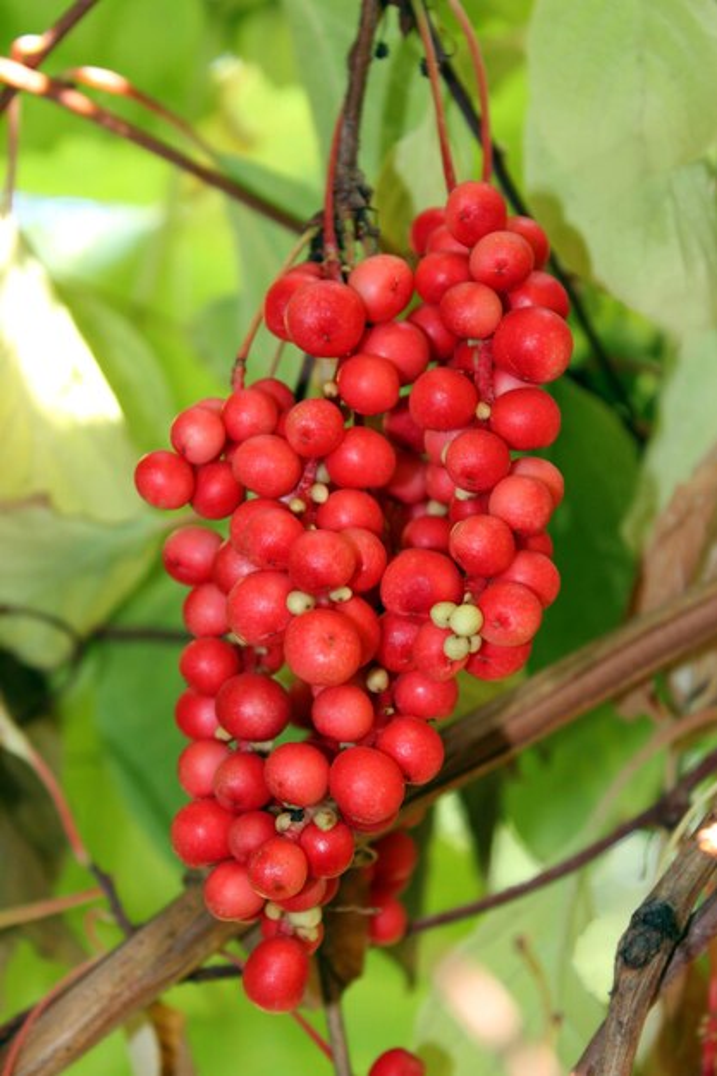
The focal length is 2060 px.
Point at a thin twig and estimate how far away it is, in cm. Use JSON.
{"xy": [556, 262], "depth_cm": 26.5}
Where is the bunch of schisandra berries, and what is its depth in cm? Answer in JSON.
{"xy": [356, 561], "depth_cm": 18.2}
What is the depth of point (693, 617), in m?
0.23
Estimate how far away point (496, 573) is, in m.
0.18
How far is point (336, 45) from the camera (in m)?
0.25
